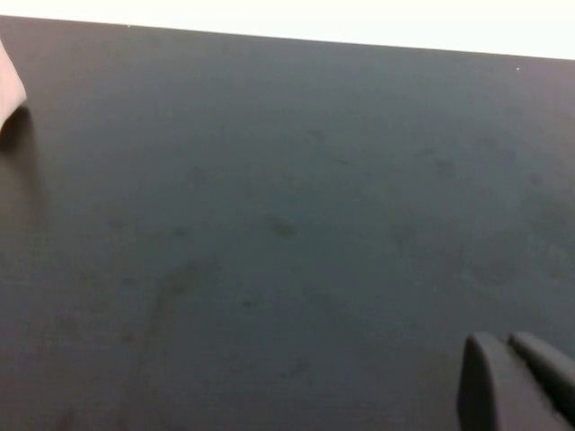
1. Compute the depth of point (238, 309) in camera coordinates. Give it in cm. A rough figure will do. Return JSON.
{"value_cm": 25}
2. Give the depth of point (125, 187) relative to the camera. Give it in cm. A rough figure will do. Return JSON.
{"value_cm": 30}
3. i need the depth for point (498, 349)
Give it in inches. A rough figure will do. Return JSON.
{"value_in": 4}
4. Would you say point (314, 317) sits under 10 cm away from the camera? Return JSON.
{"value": false}
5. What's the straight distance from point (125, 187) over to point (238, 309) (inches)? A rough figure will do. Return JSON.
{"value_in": 4}
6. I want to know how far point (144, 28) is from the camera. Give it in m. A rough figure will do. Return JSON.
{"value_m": 0.45}
